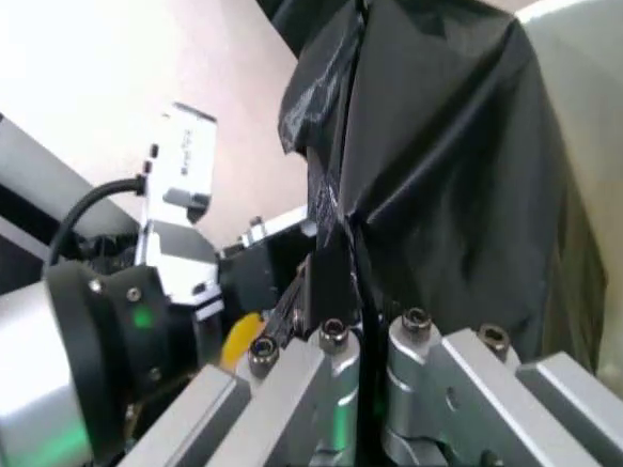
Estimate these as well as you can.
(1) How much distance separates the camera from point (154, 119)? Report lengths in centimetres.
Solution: 55.5 cm
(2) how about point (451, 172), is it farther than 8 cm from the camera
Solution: yes
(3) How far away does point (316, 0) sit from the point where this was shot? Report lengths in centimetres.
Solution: 37.6 cm
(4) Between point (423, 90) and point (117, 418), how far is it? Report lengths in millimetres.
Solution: 160 mm
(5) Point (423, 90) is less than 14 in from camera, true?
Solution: yes
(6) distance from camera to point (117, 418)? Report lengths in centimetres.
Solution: 14.0 cm
